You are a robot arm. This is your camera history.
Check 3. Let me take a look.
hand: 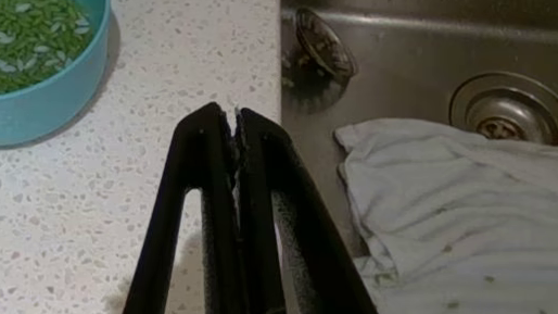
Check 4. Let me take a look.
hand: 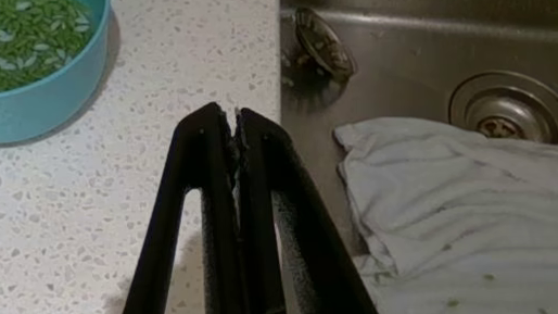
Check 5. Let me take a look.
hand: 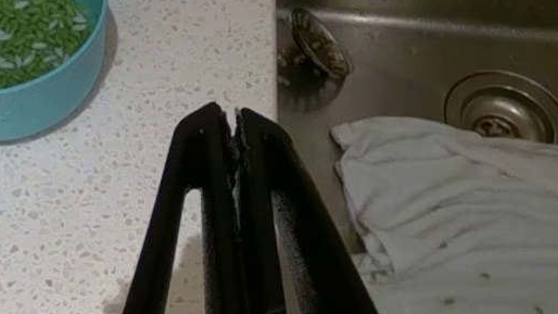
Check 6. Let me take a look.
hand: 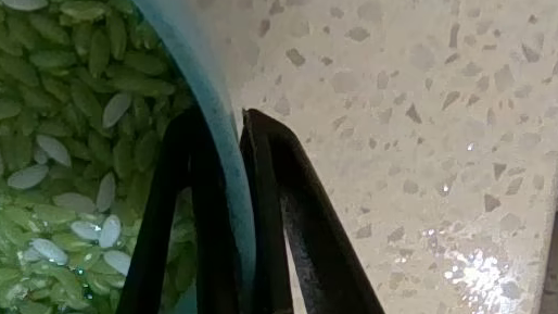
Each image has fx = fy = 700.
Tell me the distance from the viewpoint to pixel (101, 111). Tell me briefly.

The camera is 137 millimeters from pixel (101, 111).

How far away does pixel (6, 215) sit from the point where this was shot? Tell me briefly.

143 millimeters from the camera.

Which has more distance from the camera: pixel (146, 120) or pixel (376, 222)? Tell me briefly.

Pixel (376, 222) is deeper.

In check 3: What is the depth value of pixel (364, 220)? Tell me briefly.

The depth is 584 millimeters.

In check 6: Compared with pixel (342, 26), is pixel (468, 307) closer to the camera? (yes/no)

no

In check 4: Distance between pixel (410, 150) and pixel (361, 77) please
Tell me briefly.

Best guess: 85 millimeters.

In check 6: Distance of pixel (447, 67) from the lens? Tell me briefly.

I'd estimate 156 millimeters.

